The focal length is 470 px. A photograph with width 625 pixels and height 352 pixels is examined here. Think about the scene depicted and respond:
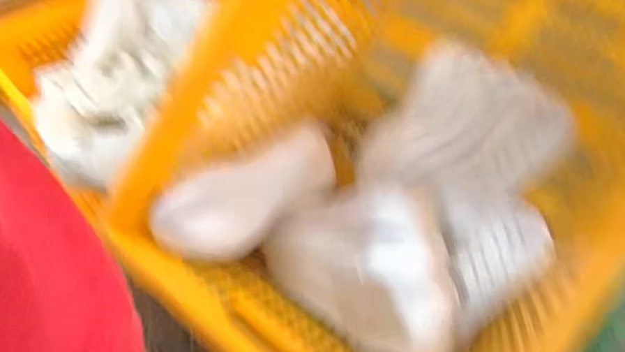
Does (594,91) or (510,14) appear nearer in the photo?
(594,91)

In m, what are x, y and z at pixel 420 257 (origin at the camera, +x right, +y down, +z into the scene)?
(0.138, 0.103, 0.590)

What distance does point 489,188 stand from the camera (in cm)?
70.2

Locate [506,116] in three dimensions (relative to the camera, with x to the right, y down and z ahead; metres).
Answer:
(0.284, -0.086, 0.680)

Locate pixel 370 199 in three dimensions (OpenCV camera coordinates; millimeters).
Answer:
(80, 32, 647)

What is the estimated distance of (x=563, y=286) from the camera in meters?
0.62

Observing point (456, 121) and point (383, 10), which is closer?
point (456, 121)

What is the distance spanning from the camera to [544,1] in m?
0.83

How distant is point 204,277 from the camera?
1.932 feet

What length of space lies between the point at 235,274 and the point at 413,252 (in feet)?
0.78

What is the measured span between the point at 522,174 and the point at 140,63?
2.459 feet

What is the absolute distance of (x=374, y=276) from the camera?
61.5 centimetres

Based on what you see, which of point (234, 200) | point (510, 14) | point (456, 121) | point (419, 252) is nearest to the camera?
point (419, 252)

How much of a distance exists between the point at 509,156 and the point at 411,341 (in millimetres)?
306

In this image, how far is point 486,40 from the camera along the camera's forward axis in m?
0.94

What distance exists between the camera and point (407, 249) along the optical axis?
1.952ft

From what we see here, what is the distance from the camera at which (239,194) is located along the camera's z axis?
655 mm

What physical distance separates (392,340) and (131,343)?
436 millimetres

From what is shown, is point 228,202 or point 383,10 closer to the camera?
point 228,202

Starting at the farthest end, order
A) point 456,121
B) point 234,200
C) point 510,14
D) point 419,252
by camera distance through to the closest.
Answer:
point 510,14 > point 456,121 > point 234,200 > point 419,252

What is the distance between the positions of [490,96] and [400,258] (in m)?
0.30

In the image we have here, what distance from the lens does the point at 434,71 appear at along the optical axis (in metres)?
0.77

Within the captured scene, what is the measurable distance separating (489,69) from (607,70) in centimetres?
18.2
